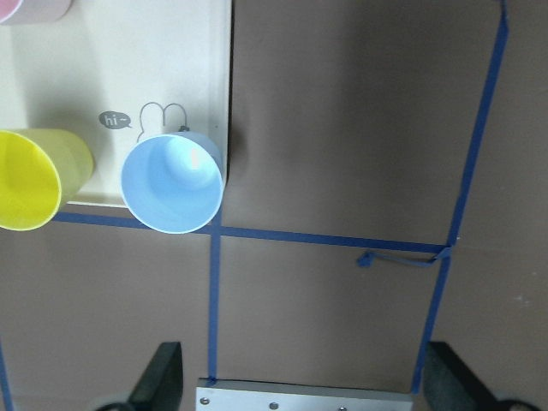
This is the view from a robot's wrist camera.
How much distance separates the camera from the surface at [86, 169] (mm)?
approx. 352 mm
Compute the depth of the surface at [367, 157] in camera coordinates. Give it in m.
approx. 0.378 m
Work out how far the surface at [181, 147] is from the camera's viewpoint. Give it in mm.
approx. 368 mm
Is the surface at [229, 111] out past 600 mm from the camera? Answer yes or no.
no
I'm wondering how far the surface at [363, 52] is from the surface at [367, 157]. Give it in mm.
approx. 93 mm
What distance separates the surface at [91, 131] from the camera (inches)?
approx. 14.4 in
